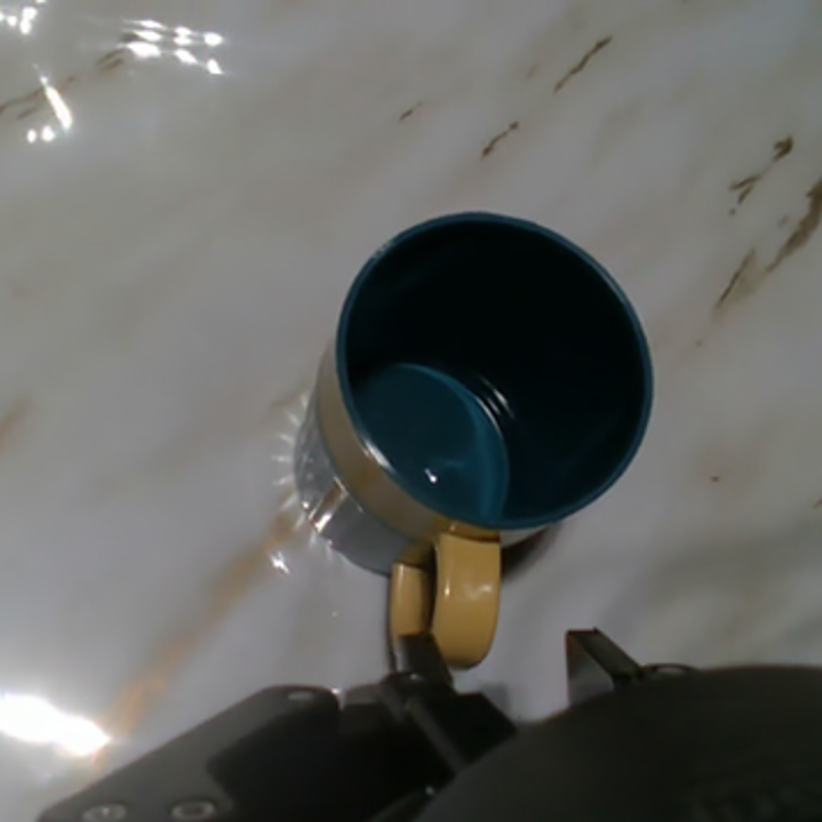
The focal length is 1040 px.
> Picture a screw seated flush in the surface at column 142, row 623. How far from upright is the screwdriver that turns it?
about 0 deg
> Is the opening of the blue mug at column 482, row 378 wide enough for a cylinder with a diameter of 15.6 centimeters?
no
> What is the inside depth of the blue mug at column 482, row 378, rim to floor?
about 10.3 centimeters
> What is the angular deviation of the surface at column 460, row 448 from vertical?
about 88 deg
